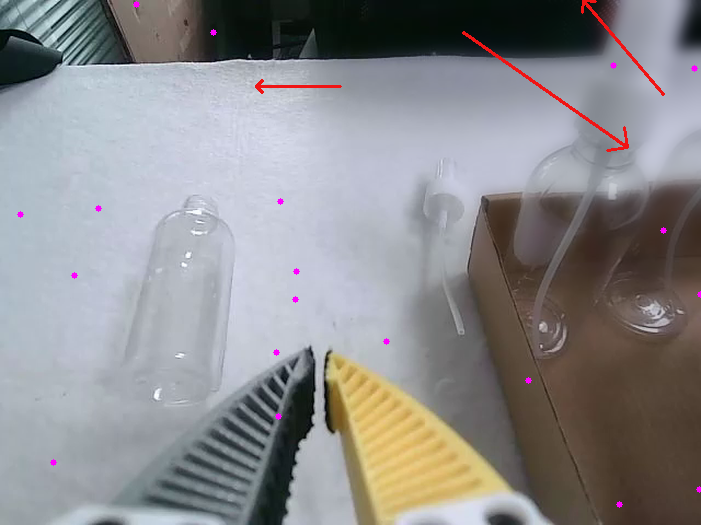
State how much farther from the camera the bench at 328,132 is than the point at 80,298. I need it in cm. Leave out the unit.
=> 9.8
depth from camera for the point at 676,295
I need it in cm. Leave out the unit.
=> 24.8
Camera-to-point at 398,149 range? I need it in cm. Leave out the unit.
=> 34.3
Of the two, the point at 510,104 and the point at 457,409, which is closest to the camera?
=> point at 457,409
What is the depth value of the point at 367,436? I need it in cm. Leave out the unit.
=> 10.2
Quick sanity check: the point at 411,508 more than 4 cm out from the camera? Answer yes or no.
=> yes
